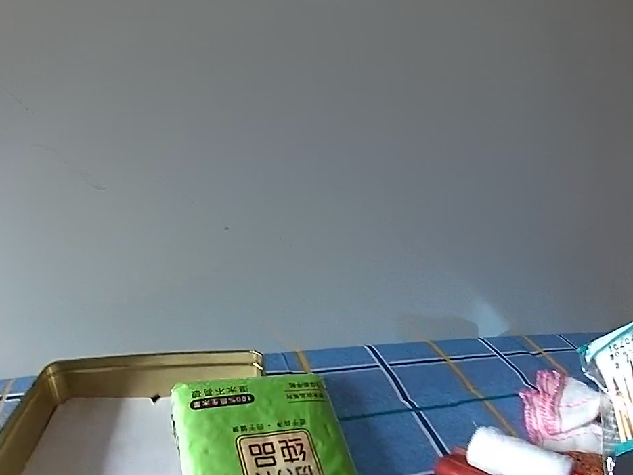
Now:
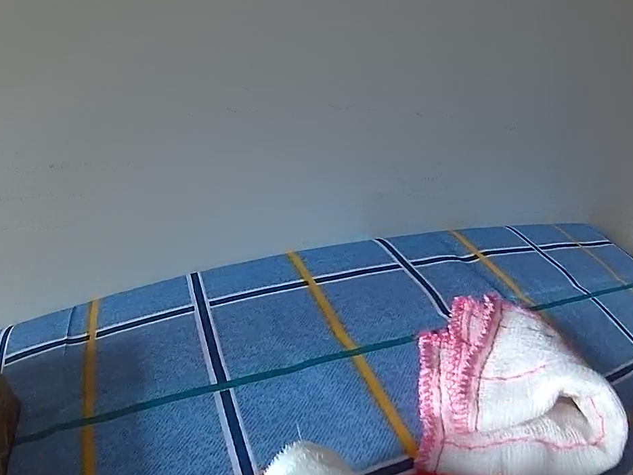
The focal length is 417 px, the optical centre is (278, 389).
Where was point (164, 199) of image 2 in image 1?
[362, 290]
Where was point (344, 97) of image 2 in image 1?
[474, 241]
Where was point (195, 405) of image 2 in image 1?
[402, 417]
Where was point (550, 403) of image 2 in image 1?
[594, 415]
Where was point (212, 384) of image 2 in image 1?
[408, 408]
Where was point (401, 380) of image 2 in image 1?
[512, 414]
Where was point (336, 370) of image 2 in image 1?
[476, 407]
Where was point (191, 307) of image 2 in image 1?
[377, 365]
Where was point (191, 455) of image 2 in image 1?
[408, 441]
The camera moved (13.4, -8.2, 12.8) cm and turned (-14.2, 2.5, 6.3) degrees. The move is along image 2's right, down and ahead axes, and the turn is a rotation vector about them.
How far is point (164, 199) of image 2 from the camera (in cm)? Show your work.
Match in image 1: (362, 290)
Lens distortion: too large to triangulate
Depth ≈ 26.3 cm
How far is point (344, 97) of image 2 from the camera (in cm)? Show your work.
Match in image 1: (474, 241)
Lens distortion: too large to triangulate
Depth ≈ 24.0 cm
